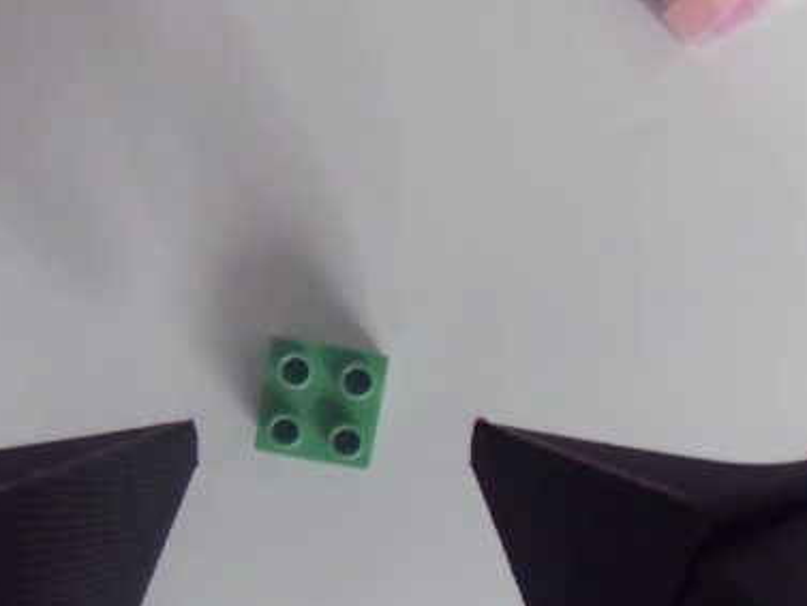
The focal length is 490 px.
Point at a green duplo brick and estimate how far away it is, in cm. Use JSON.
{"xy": [322, 401], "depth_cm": 12.4}
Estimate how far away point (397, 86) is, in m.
0.152
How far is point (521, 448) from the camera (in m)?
0.082
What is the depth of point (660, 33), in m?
0.157
